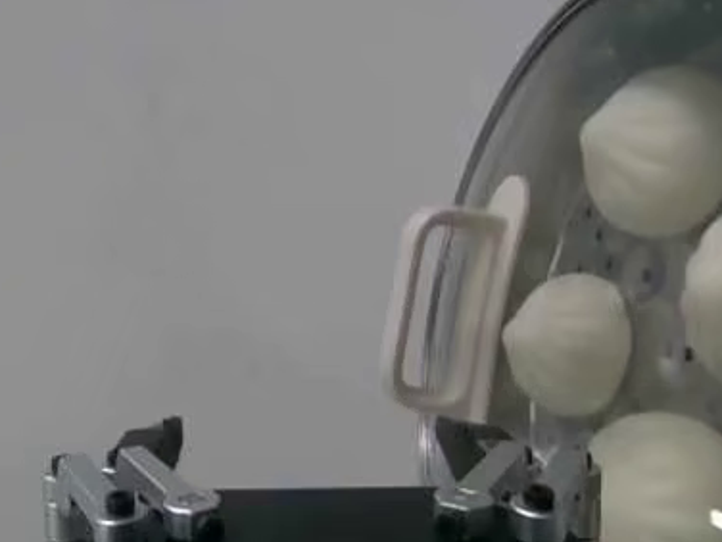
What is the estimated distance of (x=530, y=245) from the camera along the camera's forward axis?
16.02 inches

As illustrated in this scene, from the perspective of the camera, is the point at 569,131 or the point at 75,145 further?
the point at 75,145

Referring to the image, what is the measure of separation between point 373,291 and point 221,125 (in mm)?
210

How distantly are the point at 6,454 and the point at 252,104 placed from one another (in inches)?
15.38

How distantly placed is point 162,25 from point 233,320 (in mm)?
280

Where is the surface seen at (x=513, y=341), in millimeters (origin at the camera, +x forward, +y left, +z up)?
(360, -82, -39)

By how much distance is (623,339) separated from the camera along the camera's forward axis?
336 millimetres

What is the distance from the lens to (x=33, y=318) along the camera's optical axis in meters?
0.54

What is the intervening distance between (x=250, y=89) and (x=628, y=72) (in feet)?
1.17

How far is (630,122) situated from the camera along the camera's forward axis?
0.30 metres

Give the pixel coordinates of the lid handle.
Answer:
[446, 306]

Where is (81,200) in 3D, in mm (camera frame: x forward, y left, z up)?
(549, 256, 64)

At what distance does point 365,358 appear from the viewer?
1.973ft

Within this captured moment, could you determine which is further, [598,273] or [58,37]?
[58,37]

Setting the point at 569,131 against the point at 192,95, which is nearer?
the point at 569,131

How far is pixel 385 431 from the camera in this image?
1.983 feet

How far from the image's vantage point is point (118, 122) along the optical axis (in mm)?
558

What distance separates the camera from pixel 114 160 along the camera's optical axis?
556 mm
